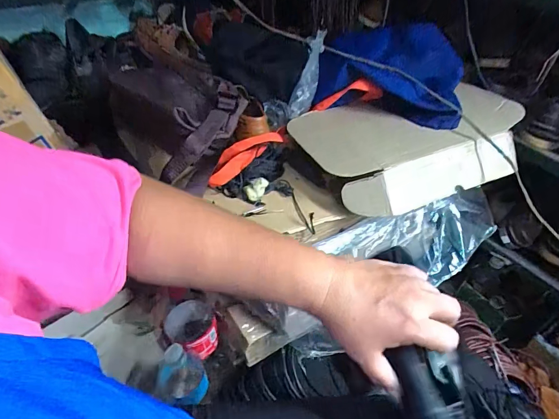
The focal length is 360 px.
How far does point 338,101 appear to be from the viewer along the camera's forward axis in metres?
0.630

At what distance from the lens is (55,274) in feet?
0.780

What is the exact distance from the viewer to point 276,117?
2.221ft

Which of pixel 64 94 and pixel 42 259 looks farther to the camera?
pixel 64 94

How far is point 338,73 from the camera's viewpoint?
61.0 cm

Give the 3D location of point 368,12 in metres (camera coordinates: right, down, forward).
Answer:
(0.214, -0.474, 0.856)

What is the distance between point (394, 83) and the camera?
60.0 cm

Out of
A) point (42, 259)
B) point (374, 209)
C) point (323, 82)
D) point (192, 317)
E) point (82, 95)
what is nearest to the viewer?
point (42, 259)

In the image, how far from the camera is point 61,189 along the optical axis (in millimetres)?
240

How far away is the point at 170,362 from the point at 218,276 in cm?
35.8

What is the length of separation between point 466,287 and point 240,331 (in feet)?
1.946

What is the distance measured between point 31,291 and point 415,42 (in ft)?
2.295

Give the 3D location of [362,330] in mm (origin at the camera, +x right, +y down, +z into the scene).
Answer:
(70, 102, 301)

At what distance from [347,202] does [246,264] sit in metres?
0.265

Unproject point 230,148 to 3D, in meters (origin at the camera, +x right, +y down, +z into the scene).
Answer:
(-0.078, -0.097, 0.565)

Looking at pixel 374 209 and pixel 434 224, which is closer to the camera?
pixel 374 209

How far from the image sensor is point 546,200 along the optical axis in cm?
70.6

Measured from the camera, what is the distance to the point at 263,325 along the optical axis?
67.5cm

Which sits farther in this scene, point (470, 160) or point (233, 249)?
point (470, 160)

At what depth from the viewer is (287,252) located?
0.301 meters

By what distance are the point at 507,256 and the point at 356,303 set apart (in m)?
0.630

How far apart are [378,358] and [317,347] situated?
31.0cm

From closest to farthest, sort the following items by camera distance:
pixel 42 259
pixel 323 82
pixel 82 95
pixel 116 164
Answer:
pixel 42 259 → pixel 116 164 → pixel 323 82 → pixel 82 95
